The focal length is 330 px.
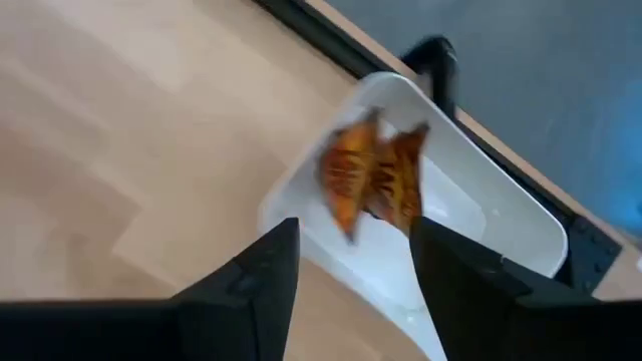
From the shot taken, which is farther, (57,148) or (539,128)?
(539,128)

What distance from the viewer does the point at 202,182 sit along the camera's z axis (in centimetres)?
27.8

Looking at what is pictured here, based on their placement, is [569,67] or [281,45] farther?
[569,67]

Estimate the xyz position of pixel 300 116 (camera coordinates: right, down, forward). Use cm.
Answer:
(-1.7, -5.7, 28.4)

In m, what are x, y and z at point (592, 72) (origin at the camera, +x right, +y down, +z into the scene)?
(0.994, -0.400, 1.183)

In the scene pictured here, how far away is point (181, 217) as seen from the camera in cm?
27.8

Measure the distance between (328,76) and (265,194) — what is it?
11.6 cm

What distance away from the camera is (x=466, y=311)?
0.239 feet

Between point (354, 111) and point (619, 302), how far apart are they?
0.623 feet

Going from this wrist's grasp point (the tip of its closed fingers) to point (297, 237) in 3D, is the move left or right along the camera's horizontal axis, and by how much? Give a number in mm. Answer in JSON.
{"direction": "left", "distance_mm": 18}

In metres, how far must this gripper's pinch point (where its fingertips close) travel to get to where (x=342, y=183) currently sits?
0.109

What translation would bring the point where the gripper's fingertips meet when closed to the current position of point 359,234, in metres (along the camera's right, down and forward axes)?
(0.025, 0.029, 0.188)

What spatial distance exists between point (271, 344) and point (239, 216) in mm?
220

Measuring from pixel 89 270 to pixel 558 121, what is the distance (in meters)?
1.417

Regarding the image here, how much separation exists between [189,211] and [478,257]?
0.251m

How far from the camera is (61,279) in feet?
0.881

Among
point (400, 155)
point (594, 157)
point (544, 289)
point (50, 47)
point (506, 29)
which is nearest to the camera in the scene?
point (544, 289)

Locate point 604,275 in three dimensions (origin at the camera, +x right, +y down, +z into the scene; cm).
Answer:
(26.6, 8.7, 30.3)

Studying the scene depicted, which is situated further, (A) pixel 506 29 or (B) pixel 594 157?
(B) pixel 594 157

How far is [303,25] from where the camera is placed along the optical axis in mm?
266

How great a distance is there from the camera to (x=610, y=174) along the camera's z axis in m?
1.206

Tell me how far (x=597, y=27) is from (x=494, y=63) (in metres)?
0.435

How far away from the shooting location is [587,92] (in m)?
1.185

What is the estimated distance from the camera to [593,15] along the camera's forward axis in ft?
3.831

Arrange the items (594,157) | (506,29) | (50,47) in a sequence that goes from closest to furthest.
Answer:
(50,47) < (506,29) < (594,157)

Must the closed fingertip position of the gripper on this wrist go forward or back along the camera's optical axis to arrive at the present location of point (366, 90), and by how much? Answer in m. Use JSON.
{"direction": "forward", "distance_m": 0.101}

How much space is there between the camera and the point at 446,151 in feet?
0.855
